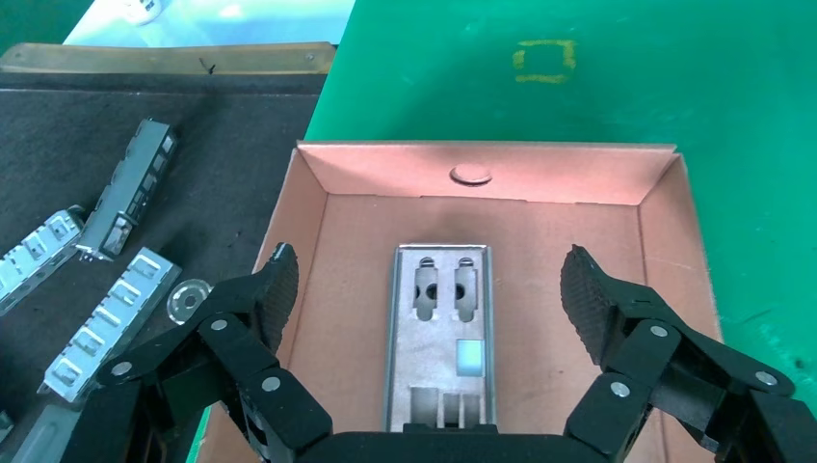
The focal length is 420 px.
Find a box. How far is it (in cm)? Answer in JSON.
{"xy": [483, 174], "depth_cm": 21.8}
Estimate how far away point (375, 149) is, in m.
0.211
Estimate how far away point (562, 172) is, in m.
0.208
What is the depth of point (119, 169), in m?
0.362
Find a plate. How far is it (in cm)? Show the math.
Position in the image: (444, 338)
Edge pixels: (387, 338), (492, 338)
Size in pixels = 492 - 387 = 105 px
True size: about 4.8 cm
Depth = focal length * true size / size in pixels = 420 * 4.8 / 105 = 19.2 cm
